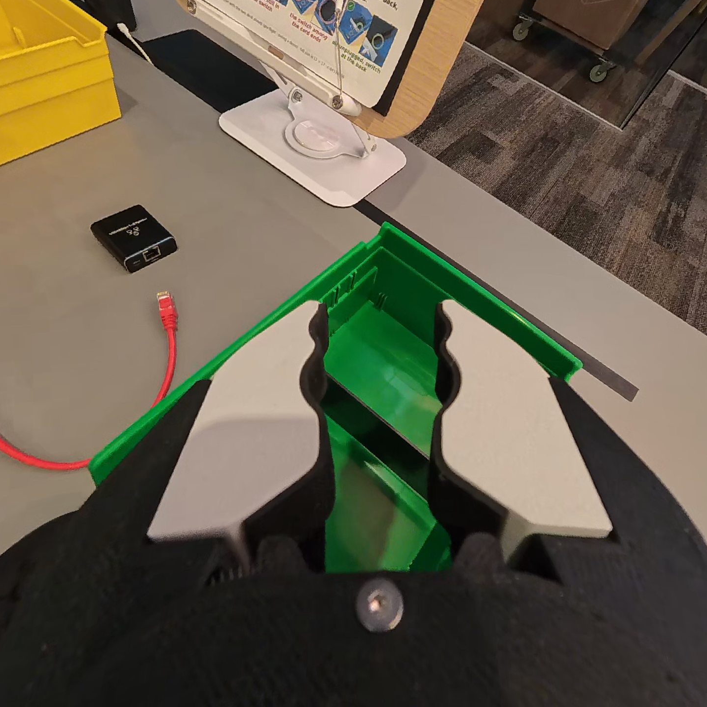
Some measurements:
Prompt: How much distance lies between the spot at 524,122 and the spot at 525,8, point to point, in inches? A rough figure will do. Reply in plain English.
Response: The spot at 525,8 lies at a distance from the spot at 524,122 of about 46 in.

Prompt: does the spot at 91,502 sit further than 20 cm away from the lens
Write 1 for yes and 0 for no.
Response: 0

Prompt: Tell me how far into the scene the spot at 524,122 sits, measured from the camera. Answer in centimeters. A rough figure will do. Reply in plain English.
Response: Looking through the camera, the spot at 524,122 is about 200 cm away.

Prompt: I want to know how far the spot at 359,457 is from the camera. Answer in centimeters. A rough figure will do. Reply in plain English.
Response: From the viewpoint of this photo, the spot at 359,457 is 36 cm away.

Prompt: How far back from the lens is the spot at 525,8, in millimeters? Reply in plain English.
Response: Along the camera's viewing axis, the spot at 525,8 is 2426 mm out.

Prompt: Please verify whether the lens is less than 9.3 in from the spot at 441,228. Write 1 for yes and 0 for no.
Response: 0

